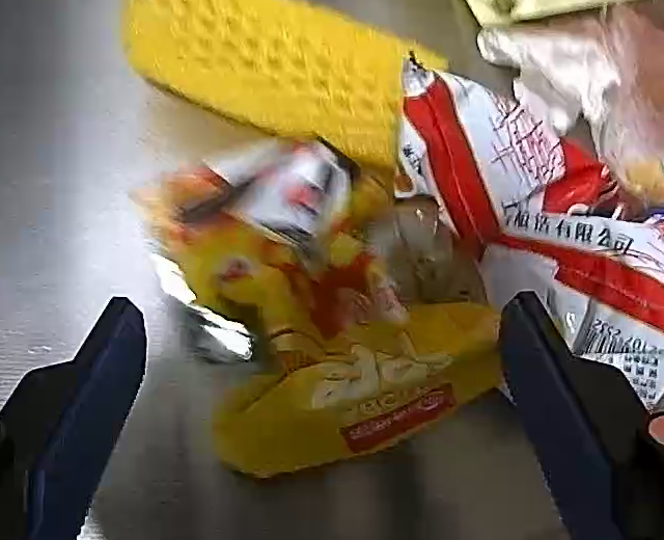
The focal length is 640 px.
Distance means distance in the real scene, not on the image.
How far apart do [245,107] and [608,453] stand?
0.137 metres

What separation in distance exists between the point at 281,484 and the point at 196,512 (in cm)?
2.3

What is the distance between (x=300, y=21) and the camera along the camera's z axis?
0.550ft

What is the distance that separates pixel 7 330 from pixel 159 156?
7.0 cm

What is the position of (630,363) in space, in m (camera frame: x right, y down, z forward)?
(0.071, 0.025, 0.141)

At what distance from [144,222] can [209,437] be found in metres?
0.064

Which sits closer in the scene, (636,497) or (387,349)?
(636,497)

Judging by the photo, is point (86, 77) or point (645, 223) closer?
point (645, 223)

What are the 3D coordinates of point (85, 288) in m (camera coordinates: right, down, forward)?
(-0.068, 0.007, 0.170)

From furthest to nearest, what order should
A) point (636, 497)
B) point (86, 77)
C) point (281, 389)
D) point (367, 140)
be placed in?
point (86, 77), point (367, 140), point (281, 389), point (636, 497)

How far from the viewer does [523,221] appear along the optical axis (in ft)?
0.480

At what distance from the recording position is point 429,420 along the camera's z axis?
0.131m

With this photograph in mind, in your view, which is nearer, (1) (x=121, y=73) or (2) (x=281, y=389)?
(2) (x=281, y=389)

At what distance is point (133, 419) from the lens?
0.522 ft

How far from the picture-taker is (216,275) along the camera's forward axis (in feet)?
0.480

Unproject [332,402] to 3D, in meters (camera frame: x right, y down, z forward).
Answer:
(0.000, 0.027, 0.127)

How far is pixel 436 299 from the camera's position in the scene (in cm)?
14.2

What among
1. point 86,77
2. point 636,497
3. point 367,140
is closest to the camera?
point 636,497

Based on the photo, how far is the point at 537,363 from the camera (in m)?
0.097

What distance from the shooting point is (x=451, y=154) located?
0.137 metres

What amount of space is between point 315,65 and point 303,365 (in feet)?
0.274

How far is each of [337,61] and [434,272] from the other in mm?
66

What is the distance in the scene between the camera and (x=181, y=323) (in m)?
0.170
